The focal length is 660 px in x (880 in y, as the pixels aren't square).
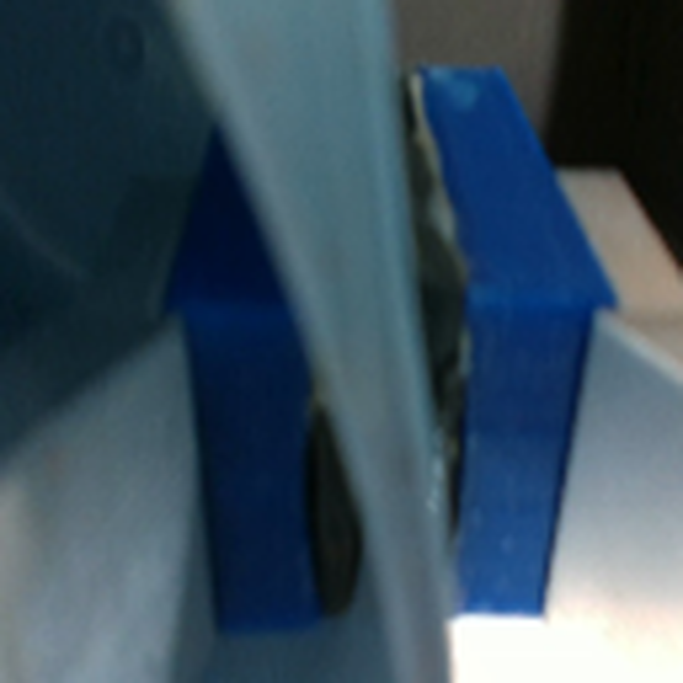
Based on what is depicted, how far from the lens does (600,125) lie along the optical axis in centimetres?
40.5

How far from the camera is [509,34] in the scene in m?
0.458

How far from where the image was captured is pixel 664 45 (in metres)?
0.348

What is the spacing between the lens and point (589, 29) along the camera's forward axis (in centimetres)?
40.0

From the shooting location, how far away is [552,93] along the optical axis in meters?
0.430

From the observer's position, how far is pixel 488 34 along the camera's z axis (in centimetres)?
47.7

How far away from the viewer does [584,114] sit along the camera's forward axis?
1.353ft
